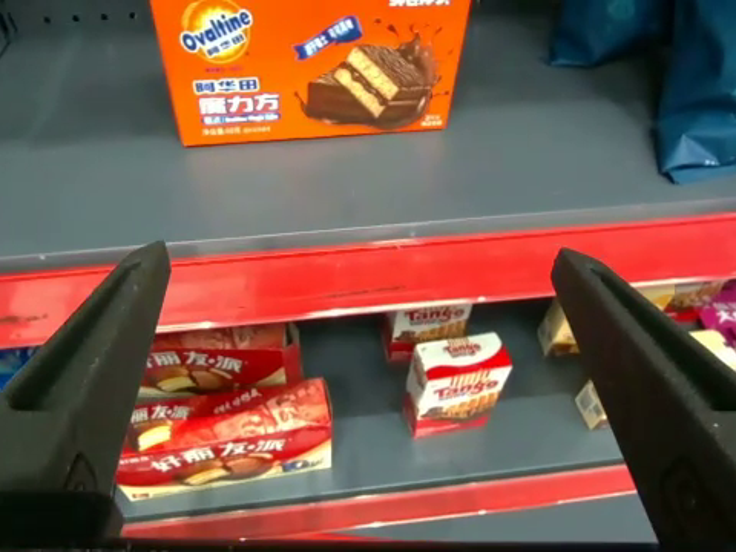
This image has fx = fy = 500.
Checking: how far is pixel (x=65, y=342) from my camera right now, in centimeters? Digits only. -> 8.4
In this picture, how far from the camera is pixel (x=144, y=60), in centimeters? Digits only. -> 39.6
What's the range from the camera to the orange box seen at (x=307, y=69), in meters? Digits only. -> 0.297
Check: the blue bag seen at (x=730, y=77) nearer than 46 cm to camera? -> Yes
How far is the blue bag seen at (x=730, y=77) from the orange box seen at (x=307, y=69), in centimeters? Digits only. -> 23.9
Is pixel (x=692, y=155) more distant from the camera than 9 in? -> Yes
